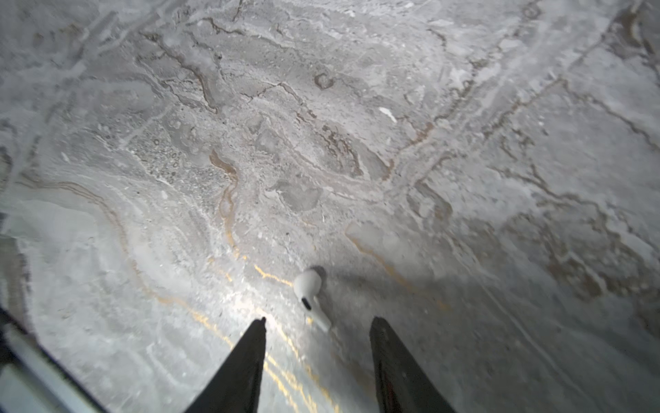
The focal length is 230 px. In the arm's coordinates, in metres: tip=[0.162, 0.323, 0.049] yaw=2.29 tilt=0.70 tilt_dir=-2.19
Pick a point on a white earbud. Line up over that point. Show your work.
White earbud: pixel (308, 281)
Spot straight below the gripper: (330, 308)
Error right in the picture ≈ -0.012 m
Error up in the picture ≈ 0.015 m
Picture right, in the arm's axes = (cos(yaw), sin(yaw)) = (cos(2.29), sin(2.29)) = (-0.659, 0.752)
Picture up, in the arm's axes = (-sin(yaw), cos(yaw)) = (-0.752, -0.659)
Move = error right × picture right + error up × picture up = -0.012 × (-0.659, 0.752) + 0.015 × (-0.752, -0.659) = (-0.003, -0.019) m
Goal = tip + move = (0.162, 0.323) + (-0.003, -0.019) = (0.159, 0.304) m
Distance to move = √((-0.003)² + (-0.019)²) = 0.019 m
Lined up already (within 0.02 m)? 0.019 < 0.02, so yes
